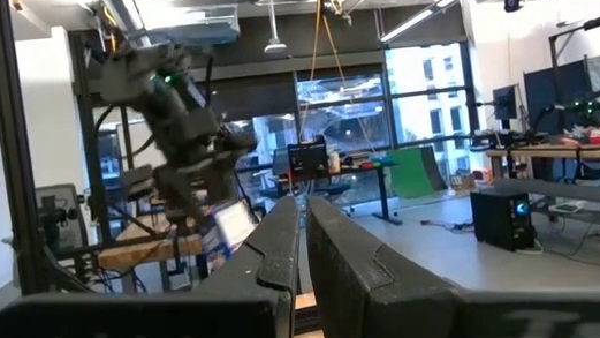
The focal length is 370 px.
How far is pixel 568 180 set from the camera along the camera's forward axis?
3523 mm

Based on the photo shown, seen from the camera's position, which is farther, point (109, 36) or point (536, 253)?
point (109, 36)

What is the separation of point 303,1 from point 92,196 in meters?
3.592

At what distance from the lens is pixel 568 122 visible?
358.2 centimetres

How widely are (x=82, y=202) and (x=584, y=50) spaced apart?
16.685ft

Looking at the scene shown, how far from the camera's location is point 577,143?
10.271 feet

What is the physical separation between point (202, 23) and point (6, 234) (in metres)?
2.903

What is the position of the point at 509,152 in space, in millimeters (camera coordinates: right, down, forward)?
(1938, -154, 3655)

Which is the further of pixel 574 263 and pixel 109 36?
pixel 109 36

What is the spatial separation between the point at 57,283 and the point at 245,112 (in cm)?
418.3

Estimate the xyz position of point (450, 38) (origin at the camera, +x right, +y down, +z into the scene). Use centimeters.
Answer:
(204.4, -177.3, 524.0)

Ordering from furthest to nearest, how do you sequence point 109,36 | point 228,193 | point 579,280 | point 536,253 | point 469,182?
point 469,182 → point 109,36 → point 536,253 → point 579,280 → point 228,193

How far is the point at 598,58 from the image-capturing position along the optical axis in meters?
4.091

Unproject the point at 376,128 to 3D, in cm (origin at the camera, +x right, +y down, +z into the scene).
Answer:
(99.7, -53.9, 511.2)

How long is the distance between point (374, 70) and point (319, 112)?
3.095 ft

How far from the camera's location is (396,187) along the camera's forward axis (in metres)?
5.031

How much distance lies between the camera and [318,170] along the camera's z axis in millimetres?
4308

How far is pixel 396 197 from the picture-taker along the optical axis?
5.148 meters

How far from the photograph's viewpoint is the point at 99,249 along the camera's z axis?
1703mm

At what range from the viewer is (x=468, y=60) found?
17.116 ft

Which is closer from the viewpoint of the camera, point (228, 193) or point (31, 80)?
point (228, 193)

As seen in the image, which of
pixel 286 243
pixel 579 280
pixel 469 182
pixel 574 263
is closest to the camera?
pixel 286 243

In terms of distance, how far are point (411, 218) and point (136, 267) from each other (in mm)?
3848
